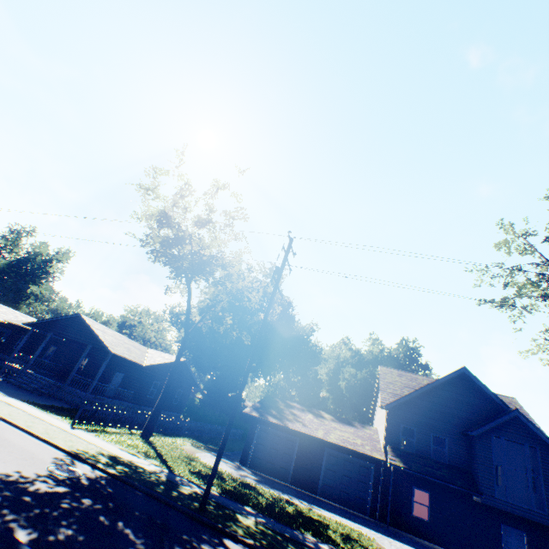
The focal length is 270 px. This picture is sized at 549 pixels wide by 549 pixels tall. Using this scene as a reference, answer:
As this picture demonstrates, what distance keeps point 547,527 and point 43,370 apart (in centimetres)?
4304

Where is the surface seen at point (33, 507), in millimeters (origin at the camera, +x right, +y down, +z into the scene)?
(-5773, 5588, 6586)

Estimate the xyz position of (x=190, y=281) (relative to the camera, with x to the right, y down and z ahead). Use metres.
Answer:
(-6.87, 0.59, 22.31)

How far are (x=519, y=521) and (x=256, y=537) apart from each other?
1842cm

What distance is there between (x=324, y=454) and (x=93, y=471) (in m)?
15.9

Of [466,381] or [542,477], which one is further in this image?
[466,381]

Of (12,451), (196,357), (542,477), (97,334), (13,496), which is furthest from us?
(196,357)

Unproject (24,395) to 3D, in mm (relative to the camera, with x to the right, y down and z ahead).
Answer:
(-17536, 8452, 19250)

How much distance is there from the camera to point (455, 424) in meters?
19.7

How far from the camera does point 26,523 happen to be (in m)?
5.91

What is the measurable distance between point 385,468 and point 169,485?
15439 millimetres

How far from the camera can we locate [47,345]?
102 feet

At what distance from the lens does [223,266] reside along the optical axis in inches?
898

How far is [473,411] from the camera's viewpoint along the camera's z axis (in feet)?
65.3

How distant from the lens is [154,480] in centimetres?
1085

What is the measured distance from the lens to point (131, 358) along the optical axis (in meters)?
24.6

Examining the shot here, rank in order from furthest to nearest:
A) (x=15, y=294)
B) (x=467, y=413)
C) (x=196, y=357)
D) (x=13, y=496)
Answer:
(x=15, y=294) → (x=196, y=357) → (x=467, y=413) → (x=13, y=496)

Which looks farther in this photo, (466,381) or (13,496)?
(466,381)

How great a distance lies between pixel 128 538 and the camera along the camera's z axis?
6.65 m

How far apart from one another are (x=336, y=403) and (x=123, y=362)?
43.0 meters

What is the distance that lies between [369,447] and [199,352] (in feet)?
111

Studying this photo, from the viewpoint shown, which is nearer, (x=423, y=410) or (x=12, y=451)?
(x=12, y=451)

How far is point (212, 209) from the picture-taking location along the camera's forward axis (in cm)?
1905
